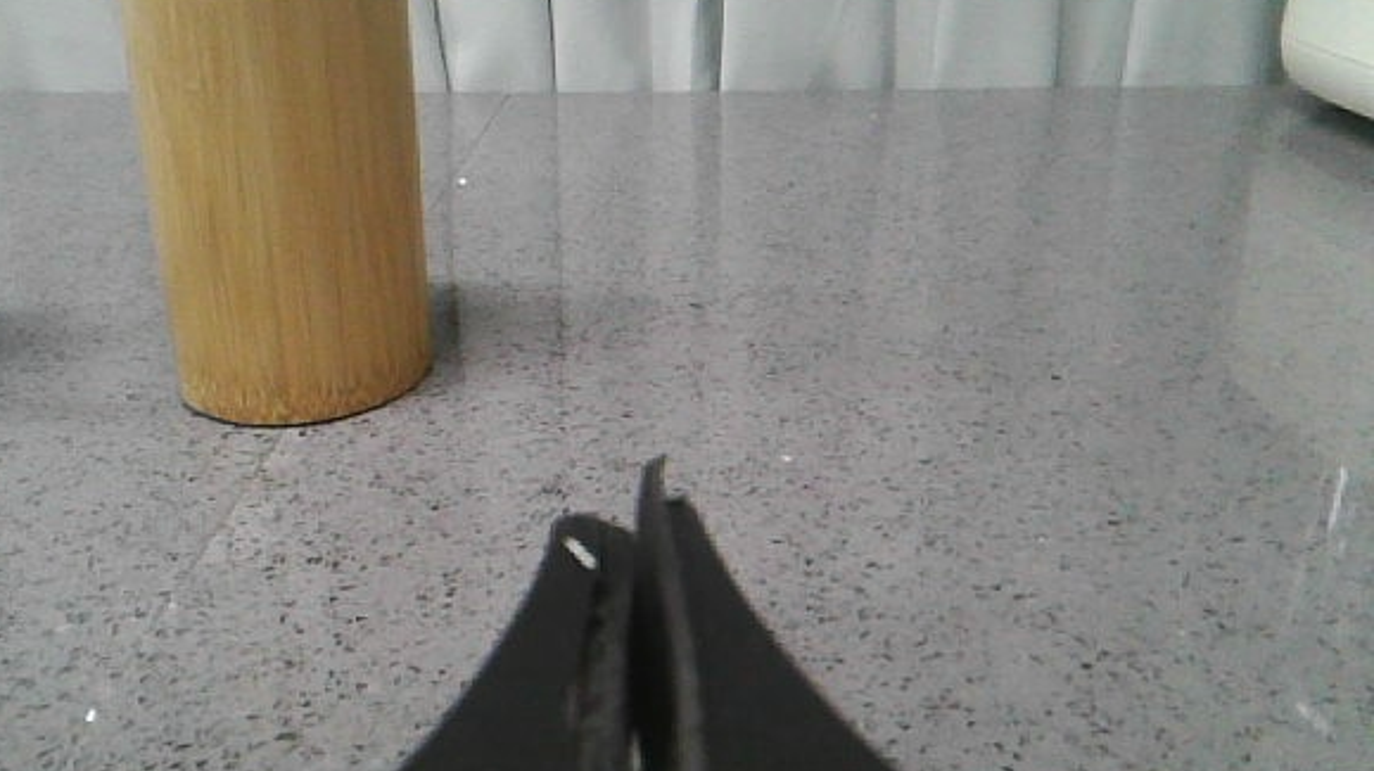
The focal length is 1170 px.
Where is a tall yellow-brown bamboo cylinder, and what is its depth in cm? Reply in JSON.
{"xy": [285, 179], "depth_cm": 32.4}
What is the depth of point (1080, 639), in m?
0.26
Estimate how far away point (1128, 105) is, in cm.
70.4
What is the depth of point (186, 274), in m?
0.34
